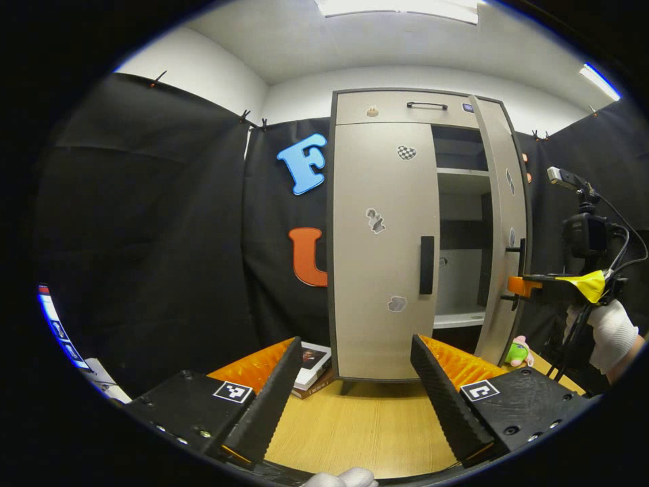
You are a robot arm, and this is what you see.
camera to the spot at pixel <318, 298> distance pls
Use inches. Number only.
39.4
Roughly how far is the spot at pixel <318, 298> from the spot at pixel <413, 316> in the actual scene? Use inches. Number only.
23.4
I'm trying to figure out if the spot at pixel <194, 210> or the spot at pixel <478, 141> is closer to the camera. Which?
spot at pixel <478, 141>
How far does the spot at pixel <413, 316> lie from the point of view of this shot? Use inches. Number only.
18.3
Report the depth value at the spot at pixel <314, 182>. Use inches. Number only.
40.2
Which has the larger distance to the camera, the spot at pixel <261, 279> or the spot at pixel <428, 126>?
spot at pixel <261, 279>
